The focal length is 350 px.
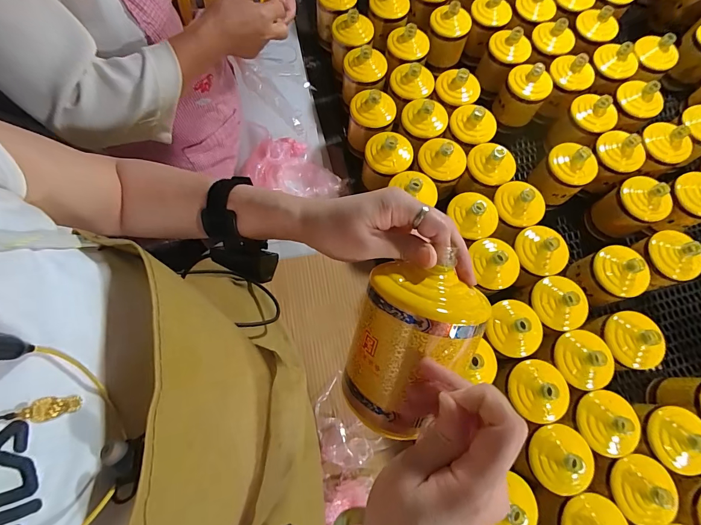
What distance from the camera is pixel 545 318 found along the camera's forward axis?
611 millimetres

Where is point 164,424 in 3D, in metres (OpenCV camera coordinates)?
(-0.091, 0.079, 0.169)

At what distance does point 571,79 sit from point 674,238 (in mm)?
417

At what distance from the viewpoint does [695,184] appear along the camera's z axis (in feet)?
2.265

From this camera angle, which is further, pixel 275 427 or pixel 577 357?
pixel 577 357

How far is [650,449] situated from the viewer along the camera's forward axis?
569 mm

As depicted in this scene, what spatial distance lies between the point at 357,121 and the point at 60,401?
2.269 feet

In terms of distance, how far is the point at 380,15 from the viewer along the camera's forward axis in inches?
32.96

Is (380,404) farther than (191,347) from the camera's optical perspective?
Yes

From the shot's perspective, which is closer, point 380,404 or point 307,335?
point 380,404

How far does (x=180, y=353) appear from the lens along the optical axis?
0.188 meters

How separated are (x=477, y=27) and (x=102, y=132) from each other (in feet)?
2.861

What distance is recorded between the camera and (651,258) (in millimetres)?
673

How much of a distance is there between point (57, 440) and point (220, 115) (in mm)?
640

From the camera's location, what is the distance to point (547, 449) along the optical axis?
0.534 meters

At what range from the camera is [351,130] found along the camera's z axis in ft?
2.488

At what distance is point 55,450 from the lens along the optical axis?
6.09 inches

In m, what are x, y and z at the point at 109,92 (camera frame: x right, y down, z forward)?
(-0.299, -0.211, 0.427)

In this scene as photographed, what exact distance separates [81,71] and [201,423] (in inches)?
17.19

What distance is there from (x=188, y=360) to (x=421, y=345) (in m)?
0.150

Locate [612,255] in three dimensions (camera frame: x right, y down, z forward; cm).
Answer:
(49.2, -1.3, 65.0)

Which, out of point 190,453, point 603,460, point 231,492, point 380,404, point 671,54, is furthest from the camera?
point 671,54

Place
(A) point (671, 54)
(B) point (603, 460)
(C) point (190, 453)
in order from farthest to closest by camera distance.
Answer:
(A) point (671, 54), (B) point (603, 460), (C) point (190, 453)
